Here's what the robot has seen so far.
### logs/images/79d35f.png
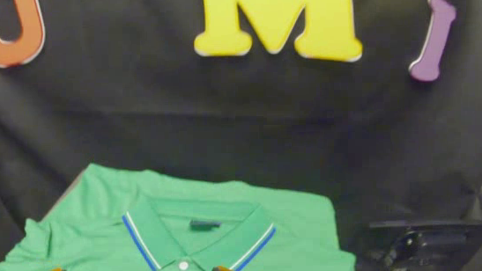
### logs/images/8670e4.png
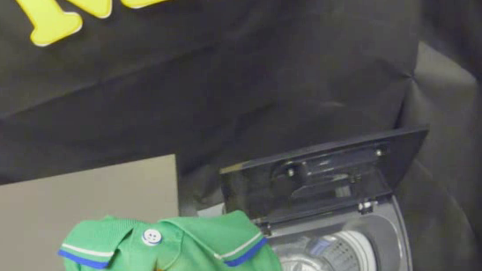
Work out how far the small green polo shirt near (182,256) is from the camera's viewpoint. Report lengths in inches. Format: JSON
{"value_in": 5.0}
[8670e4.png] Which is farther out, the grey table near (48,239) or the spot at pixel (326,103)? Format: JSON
{"value": "spot at pixel (326,103)"}
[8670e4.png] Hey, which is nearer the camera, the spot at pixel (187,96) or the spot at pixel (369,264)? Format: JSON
{"value": "spot at pixel (369,264)"}
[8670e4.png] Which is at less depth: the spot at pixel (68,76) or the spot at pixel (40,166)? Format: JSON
{"value": "spot at pixel (68,76)"}
